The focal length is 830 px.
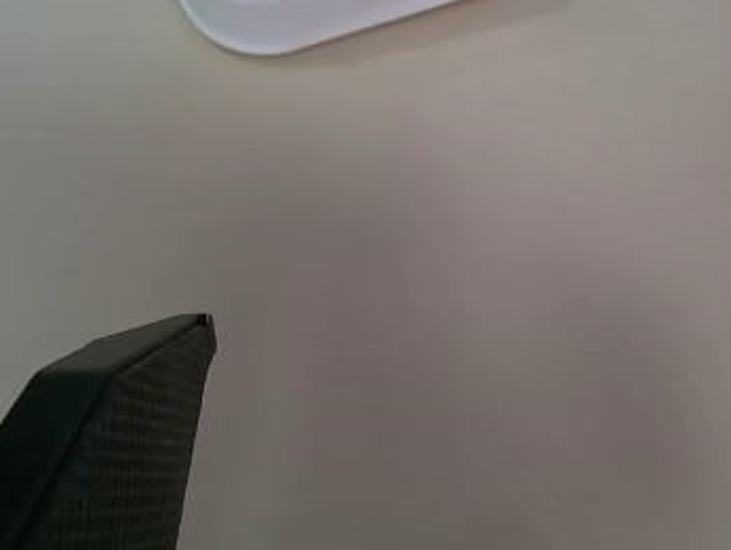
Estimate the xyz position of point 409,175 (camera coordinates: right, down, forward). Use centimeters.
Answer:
(0.9, -2.0, 16.6)

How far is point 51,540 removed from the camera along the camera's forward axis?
63 millimetres

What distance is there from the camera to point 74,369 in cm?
7.7

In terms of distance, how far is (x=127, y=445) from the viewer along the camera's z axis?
77 millimetres

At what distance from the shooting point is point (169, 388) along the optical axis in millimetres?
90

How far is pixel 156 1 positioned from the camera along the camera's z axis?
0.622 feet

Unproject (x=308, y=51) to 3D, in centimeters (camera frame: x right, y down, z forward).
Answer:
(-1.2, -4.9, 18.4)

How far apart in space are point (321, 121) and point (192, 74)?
2.9cm

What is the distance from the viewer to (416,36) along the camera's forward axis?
0.623ft

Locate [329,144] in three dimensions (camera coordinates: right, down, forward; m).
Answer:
(-0.007, -0.026, 0.169)

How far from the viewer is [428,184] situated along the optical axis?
0.165 m

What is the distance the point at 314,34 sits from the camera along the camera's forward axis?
0.596ft

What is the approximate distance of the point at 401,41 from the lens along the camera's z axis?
0.619 ft
